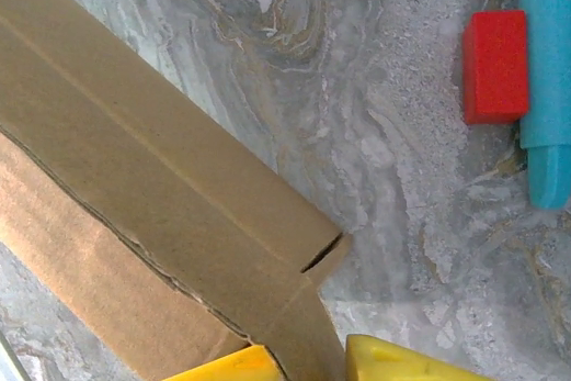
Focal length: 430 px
Turn this picture through a half turn: is the red block near (x=497, y=65) then on the left or right of it?

Left.

To find the red block near (x=497, y=65) in a copy of this photo flipped top-to-bottom, should you look on the right or left?

Right.

